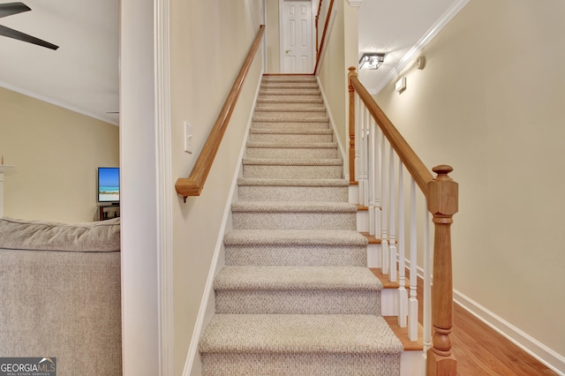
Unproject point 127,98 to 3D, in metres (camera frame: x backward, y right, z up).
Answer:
(-0.87, -0.51, 0.30)

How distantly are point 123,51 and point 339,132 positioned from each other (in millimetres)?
1991

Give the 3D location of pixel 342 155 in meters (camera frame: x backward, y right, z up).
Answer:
(-2.35, 0.54, 0.29)

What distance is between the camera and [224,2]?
176cm

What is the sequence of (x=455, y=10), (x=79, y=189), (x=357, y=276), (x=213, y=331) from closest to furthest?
(x=213, y=331)
(x=357, y=276)
(x=455, y=10)
(x=79, y=189)

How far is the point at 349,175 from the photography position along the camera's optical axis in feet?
7.16

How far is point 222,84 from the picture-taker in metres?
1.69

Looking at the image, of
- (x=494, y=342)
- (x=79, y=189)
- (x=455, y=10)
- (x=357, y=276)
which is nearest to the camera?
(x=357, y=276)

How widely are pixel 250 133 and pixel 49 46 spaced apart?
6.07ft

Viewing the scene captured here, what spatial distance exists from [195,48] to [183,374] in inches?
53.3

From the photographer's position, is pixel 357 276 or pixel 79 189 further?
pixel 79 189

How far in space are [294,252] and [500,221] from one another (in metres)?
1.50

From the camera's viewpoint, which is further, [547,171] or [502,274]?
[502,274]

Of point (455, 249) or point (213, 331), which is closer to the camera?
point (213, 331)

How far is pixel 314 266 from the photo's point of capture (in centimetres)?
160

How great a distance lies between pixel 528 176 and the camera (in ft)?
5.41

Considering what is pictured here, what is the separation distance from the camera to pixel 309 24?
18.0 ft

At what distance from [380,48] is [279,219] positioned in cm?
255

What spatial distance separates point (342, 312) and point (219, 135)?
1.11m

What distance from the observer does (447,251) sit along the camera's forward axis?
0.94m

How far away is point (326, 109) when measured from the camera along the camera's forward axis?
3209mm

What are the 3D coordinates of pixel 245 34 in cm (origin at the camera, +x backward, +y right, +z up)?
(-270, -38, 158)

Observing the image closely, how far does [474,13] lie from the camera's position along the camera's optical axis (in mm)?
2092
